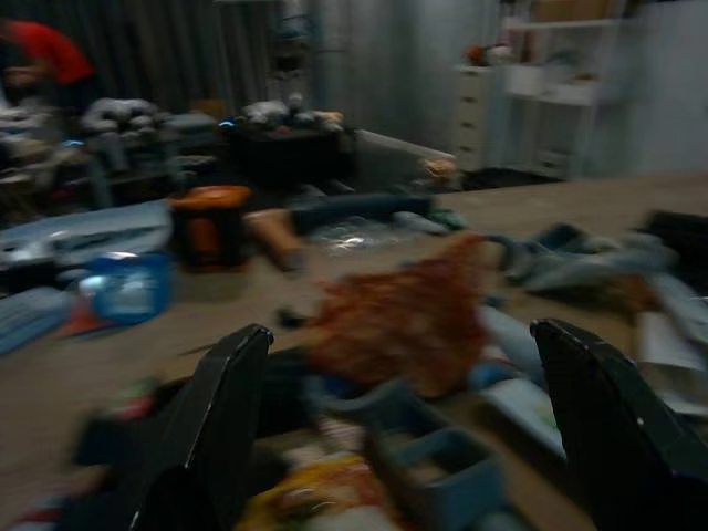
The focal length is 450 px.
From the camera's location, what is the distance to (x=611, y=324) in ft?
1.335

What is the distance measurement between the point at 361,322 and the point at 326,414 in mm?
70

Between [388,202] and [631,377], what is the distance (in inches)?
21.78

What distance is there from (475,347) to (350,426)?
103 mm

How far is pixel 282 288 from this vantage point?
488 millimetres

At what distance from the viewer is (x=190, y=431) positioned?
2.76 inches

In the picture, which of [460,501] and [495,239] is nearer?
[460,501]

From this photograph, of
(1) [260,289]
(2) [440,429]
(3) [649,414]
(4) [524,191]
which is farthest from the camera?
(4) [524,191]

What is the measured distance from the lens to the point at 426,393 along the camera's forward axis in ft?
1.054

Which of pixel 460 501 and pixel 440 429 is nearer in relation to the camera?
pixel 460 501

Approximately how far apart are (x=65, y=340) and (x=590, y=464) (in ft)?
1.502

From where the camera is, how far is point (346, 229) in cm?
60.0

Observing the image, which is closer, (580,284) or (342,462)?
(342,462)

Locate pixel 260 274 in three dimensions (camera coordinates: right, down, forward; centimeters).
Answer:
(-11.5, 1.0, 51.7)

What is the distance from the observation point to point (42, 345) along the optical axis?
1.347 ft

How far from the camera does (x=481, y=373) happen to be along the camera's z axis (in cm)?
32.4

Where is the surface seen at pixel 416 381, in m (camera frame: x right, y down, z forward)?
(0.039, 0.081, 0.322)

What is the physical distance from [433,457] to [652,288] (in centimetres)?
25.6

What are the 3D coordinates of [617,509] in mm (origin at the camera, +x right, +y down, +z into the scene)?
(43, 41, 77)

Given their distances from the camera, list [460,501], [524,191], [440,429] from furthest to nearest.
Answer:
1. [524,191]
2. [440,429]
3. [460,501]

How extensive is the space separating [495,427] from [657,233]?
0.276 meters

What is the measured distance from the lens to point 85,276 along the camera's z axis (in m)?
0.442

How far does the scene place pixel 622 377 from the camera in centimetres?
8.1
